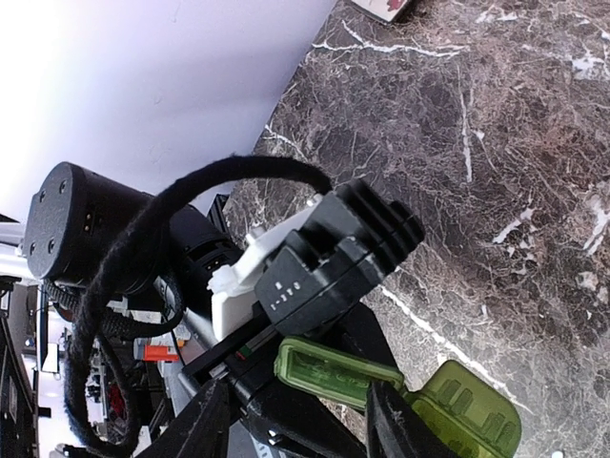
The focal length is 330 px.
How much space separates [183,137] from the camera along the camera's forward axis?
54.5 cm

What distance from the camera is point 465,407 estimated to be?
7.7 centimetres

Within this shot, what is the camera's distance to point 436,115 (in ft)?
0.897

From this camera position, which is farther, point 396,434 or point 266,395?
point 266,395

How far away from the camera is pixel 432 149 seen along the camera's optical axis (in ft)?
0.898

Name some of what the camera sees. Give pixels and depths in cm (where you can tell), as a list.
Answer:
- black cable (177, 195)
- box (467, 411): 7.5 cm

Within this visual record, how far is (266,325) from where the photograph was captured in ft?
0.447

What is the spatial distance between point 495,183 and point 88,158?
613mm

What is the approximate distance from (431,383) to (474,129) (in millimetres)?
231

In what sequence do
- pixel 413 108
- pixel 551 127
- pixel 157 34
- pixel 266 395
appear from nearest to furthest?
1. pixel 266 395
2. pixel 551 127
3. pixel 413 108
4. pixel 157 34

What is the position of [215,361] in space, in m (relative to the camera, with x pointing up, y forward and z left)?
(-0.054, 0.124, 0.033)

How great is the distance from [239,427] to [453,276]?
41.1 cm

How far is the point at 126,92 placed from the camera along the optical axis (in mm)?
459

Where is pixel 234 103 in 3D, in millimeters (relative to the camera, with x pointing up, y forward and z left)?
(218, 533, 106)

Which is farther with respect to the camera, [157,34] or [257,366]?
[157,34]

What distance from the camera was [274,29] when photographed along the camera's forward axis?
0.465 metres

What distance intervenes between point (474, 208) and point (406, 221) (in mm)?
195

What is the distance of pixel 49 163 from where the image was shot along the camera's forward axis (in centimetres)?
48.0
